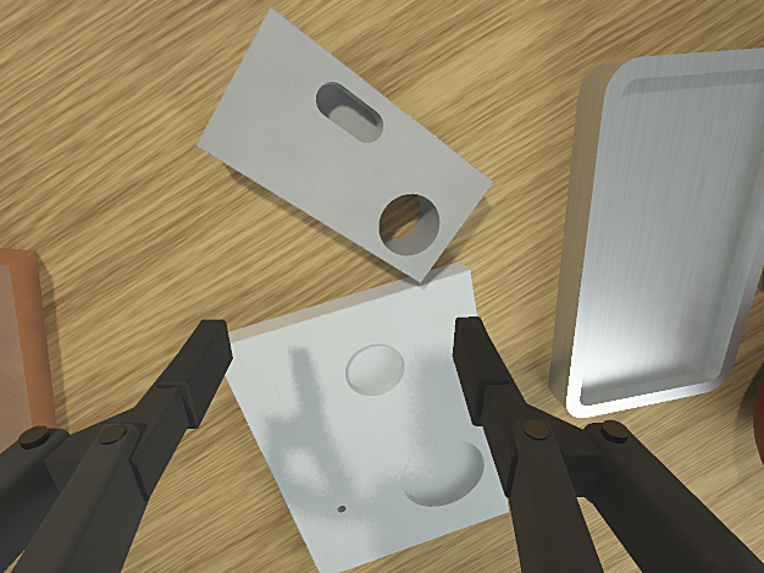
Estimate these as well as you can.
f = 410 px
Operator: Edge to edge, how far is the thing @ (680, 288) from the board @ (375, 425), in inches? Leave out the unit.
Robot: 1.7
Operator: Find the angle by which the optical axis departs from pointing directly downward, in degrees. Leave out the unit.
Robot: 25
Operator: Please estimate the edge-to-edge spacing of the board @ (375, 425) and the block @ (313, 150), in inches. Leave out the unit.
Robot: 0.3
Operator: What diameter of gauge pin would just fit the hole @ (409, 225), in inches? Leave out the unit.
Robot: 1.0
